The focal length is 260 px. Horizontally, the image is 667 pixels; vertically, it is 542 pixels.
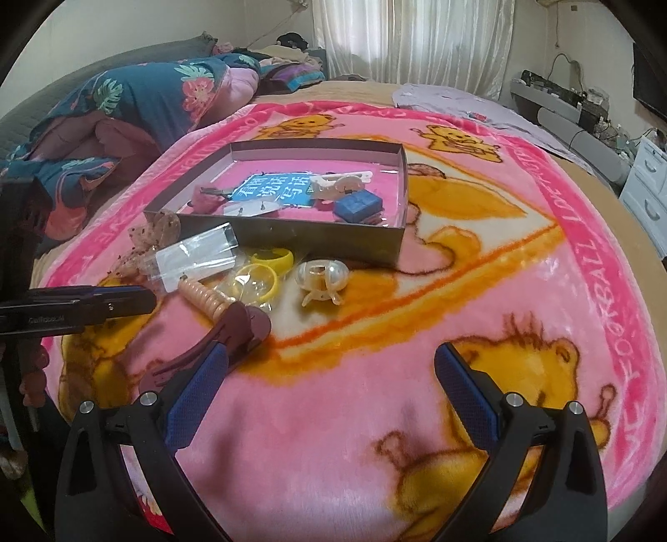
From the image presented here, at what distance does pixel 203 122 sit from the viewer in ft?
1.967

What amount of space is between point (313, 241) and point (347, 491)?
191mm

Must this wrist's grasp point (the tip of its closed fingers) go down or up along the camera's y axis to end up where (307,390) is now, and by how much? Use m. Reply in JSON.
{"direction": "down", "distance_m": 0.036}

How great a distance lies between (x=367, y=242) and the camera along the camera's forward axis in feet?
0.686

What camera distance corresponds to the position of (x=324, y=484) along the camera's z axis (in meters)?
0.108

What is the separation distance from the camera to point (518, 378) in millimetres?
136

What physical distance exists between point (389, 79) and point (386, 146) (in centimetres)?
248.5

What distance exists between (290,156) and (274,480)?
42.6 centimetres

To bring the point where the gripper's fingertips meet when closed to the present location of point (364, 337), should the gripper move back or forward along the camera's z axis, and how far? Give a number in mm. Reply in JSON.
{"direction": "forward", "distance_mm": 44}

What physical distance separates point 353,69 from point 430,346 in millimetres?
2871

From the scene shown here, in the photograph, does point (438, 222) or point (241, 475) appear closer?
point (241, 475)

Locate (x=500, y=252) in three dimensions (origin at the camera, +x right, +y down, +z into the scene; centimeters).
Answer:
(17.9, -2.3, 22.7)

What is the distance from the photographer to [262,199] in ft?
0.946

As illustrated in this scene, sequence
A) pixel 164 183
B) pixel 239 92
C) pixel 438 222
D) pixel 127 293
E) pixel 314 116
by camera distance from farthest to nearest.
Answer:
pixel 239 92
pixel 314 116
pixel 164 183
pixel 438 222
pixel 127 293

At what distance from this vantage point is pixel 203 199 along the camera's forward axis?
276mm

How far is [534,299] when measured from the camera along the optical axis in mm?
182

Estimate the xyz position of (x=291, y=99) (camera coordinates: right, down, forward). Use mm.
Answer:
(-168, -748, 905)

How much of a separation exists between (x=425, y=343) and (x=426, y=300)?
0.132 ft

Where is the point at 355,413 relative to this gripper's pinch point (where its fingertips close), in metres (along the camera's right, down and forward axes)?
(0.014, 0.047, 0.007)

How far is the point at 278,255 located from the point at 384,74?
273.0cm

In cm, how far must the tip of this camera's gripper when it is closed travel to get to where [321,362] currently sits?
3.9

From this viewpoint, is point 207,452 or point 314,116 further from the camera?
point 314,116

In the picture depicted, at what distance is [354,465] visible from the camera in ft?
0.378

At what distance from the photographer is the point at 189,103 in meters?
0.471

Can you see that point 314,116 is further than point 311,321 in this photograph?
Yes

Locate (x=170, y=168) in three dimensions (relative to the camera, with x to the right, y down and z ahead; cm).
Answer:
(-35.6, -23.6, 45.3)

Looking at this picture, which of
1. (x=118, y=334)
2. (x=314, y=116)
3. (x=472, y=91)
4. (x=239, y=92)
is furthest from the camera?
(x=472, y=91)
